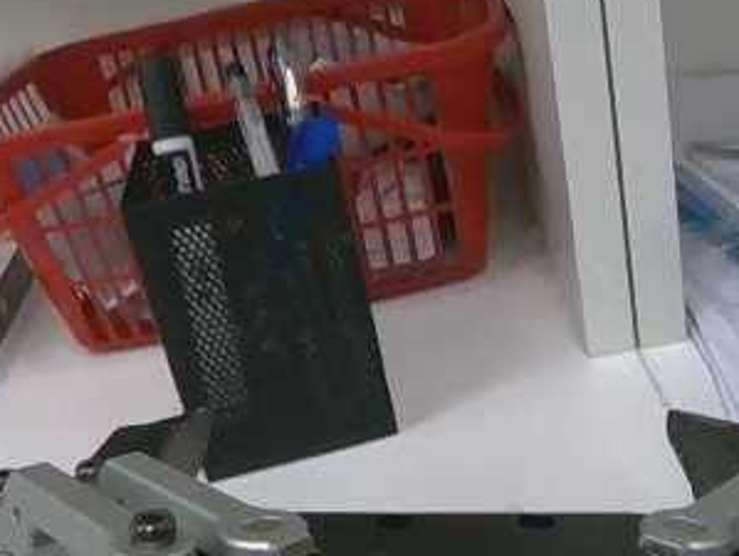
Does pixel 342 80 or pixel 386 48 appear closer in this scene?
pixel 342 80

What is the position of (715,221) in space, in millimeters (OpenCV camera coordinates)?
(137, -23, 381)

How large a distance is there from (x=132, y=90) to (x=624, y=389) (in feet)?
1.087

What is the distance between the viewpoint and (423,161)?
403 mm

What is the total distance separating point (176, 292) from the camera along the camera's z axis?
32.1cm

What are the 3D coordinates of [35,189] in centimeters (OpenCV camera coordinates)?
(-13.8, -3.7, 40.2)

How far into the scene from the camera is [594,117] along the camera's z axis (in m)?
0.330

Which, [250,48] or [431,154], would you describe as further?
[250,48]

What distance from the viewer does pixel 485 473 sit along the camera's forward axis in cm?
33.1

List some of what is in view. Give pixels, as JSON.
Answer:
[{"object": "red basket", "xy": [468, 25]}, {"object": "black mesh pen holder", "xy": [263, 307]}]

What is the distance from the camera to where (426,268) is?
0.442 metres

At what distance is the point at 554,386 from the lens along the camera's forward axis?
1.199ft

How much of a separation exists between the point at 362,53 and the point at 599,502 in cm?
31.5

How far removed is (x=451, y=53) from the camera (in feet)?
1.250

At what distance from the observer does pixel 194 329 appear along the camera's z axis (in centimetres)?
32.8

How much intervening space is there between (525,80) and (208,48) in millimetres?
212

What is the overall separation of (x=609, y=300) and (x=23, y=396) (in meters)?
0.259

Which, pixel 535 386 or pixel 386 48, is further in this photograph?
pixel 386 48
